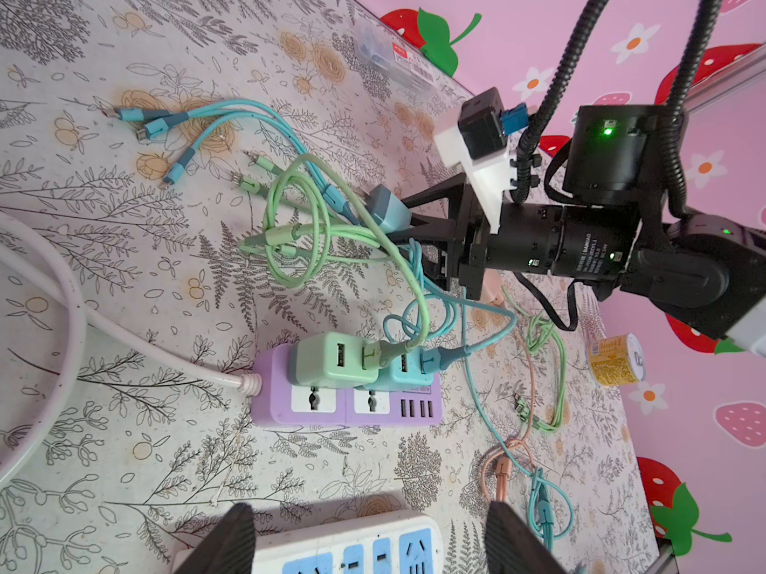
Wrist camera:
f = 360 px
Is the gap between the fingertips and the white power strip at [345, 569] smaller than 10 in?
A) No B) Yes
B)
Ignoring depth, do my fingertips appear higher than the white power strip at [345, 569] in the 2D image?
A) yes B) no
A)
